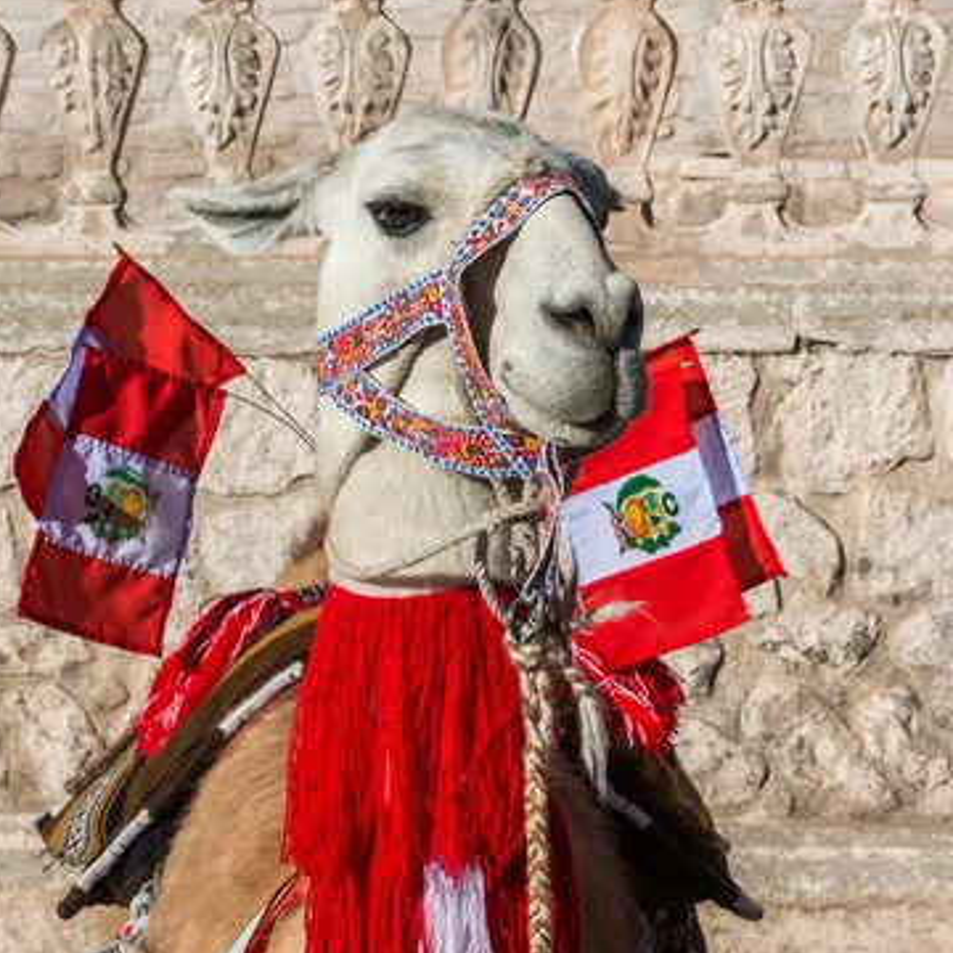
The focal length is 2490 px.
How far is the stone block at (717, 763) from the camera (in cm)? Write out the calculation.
Opposite edges: (677, 739), (762, 787)
Physical size ≈ 22.5 cm
Size in the image = √((762 - 677)² + (787 - 739)²) = 98 px
Depth = focal length × physical size / size in the image = 2490 × 22.5 / 98 = 571.7 cm
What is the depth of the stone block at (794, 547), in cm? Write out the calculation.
Opposite edges: (777, 488), (825, 596)
Physical size ≈ 26.9 cm
Size in the image = √((825 - 777)² + (596 - 488)²) = 118 px
Depth = focal length × physical size / size in the image = 2490 × 26.9 / 118 = 567.6 cm
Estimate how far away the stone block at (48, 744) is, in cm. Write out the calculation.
Opposite edges: (45, 680), (45, 807)
Physical size ≈ 29.5 cm
Size in the image = 807 - 680 = 127 px
Depth = focal length × physical size / size in the image = 2490 × 29.5 / 127 = 578.4 cm
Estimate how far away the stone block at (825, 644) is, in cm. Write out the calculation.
Opposite edges: (772, 623), (873, 649)
Physical size ≈ 23.8 cm
Size in the image = √((873 - 772)² + (649 - 623)²) = 104 px
Depth = focal length × physical size / size in the image = 2490 × 23.8 / 104 = 569.8 cm
